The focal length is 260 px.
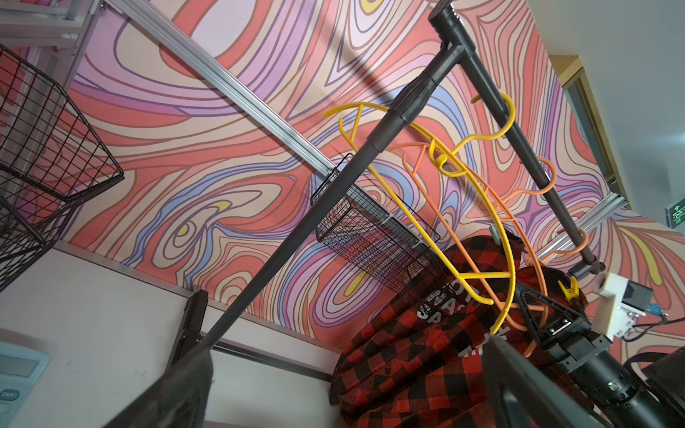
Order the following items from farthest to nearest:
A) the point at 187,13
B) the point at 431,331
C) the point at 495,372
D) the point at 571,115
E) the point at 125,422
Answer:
the point at 571,115, the point at 431,331, the point at 187,13, the point at 495,372, the point at 125,422

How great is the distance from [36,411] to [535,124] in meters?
1.067

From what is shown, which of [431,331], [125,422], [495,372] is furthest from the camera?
[431,331]

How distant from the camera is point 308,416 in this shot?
0.626m

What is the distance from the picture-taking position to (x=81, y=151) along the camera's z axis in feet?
1.482

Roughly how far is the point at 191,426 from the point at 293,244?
28.7cm

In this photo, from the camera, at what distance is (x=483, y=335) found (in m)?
0.543

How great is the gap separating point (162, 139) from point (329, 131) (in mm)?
323

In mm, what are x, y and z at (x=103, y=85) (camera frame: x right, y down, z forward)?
(-393, -197, 413)

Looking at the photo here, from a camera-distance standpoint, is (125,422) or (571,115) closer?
(125,422)

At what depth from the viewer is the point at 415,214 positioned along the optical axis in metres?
0.721

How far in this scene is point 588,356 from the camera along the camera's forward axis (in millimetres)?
330

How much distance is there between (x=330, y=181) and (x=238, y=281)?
36.4cm

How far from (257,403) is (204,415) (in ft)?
1.981

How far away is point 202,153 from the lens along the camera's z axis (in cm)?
51.1

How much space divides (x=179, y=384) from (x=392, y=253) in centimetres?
72.7

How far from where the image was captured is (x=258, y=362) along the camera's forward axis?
2.006 ft

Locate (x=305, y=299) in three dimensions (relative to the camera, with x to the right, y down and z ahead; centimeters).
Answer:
(-11.3, 24.2, 78.0)

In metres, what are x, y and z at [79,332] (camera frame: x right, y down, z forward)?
(-0.452, 0.191, 0.431)

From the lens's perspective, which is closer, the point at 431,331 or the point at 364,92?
the point at 364,92

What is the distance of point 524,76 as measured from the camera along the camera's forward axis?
0.596 meters

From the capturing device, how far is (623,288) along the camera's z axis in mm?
359

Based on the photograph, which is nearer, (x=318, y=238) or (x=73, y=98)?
(x=73, y=98)
